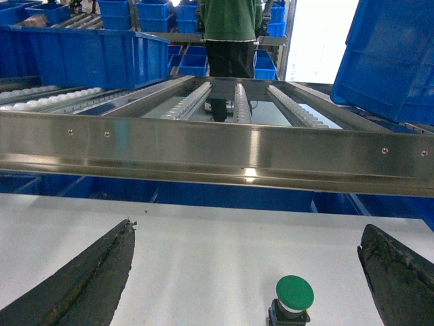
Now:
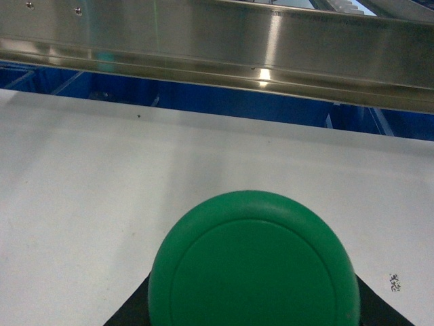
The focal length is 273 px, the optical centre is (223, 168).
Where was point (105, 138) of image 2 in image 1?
hidden
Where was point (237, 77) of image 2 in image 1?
[228, 175]
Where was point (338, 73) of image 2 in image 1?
[309, 168]
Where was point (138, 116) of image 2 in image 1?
[145, 212]
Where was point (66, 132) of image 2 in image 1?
[82, 229]
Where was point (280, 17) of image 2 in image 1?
[259, 132]
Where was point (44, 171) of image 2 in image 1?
[60, 265]
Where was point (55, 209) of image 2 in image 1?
hidden
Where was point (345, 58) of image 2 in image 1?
[312, 157]
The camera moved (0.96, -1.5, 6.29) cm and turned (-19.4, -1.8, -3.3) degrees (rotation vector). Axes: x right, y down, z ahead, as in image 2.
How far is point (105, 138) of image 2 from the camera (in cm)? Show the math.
In image 1: hidden, so can't triangulate
Estimated depth ≈ 39.6 cm
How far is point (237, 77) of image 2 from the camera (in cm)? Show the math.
In image 1: (228, 175)
Lens distortion: small
Corrected for the turn = (228, 175) rotated by (19.4, 1.8, 3.3) degrees = (239, 80)
Disparity in y = 80 − 77 = 3 px, too small to triangulate
Estimated depth ≈ 34.1 cm
